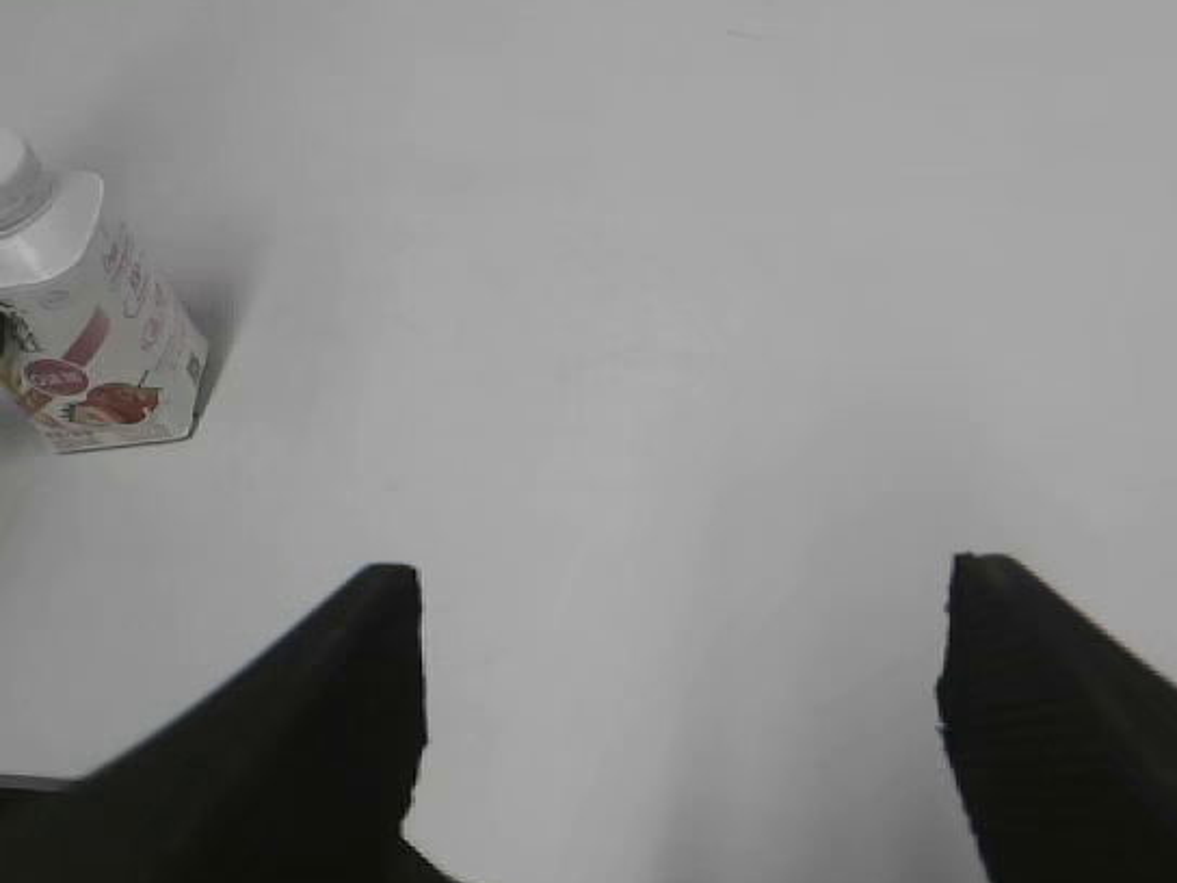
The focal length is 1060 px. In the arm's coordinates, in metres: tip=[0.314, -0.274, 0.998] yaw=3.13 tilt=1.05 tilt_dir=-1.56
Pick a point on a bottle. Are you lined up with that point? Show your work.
Bottle: pixel (98, 351)
Where the gripper would land if it went straight down: below the image
Offset right in the image ≈ -0.212 m
Offset up in the image ≈ 0.196 m
Image right, in the arm's axes = (cos(yaw), sin(yaw)) = (cos(3.13), sin(3.13)) = (-1.000, 0.012)
Image up, in the arm's axes = (-sin(yaw), cos(yaw)) = (-0.012, -1.000)
Move = offset right × image right + offset up × image up = -0.212 × (-1.000, 0.012) + 0.196 × (-0.012, -1.000) = (0.210, -0.199) m
New position = tip + move = (0.314, -0.274) + (0.210, -0.199) = (0.524, -0.473) m
Length of the move = √(0.210² + (-0.199)²) = 0.289 m
Lined up (within 0.02 m)? 0.289 ≥ 0.02, so no
